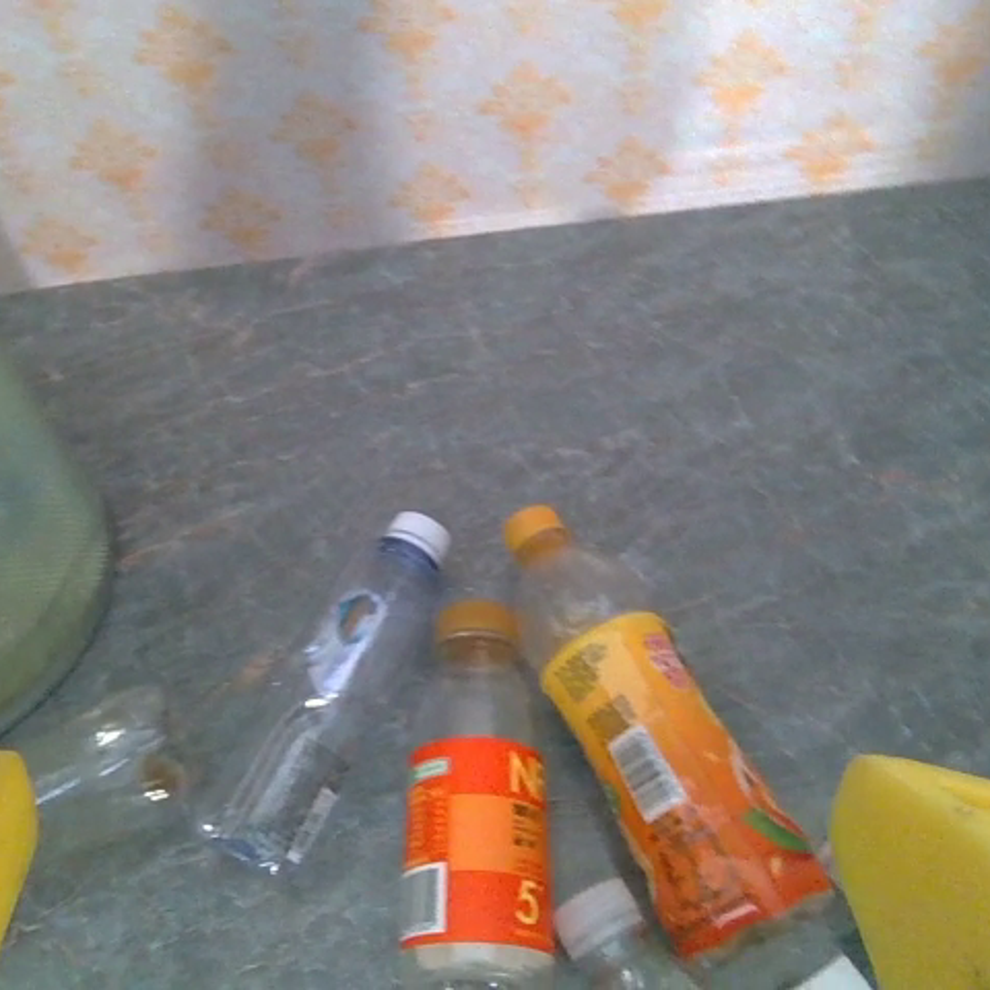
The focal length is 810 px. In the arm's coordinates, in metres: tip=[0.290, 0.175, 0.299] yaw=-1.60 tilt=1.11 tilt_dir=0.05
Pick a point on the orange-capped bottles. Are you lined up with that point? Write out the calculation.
Orange-capped bottles: at (475, 826)
Going straight down, the gripper lands: below the picture
Gap right in the picture ≈ -0.019 m
Gap up in the picture ≈ 0.053 m
Picture right, in the arm's axes = (cos(yaw), sin(yaw)) = (cos(-1.60), sin(-1.60)) = (-0.029, -1.000)
Picture up, in the arm's axes = (-sin(yaw), cos(yaw)) = (1.000, -0.029)
Move = gap right · picture right + gap up · picture up = -0.019 · (-0.029, -1.000) + 0.053 · (1.000, -0.029) = (0.054, 0.017) m
Target = tip + move = (0.290, 0.175) + (0.054, 0.017) = (0.344, 0.192) m
Distance to move = √(0.054² + 0.017²) = 0.057 m
Lined up (within 0.02 m)? 0.057 ≥ 0.02, so no
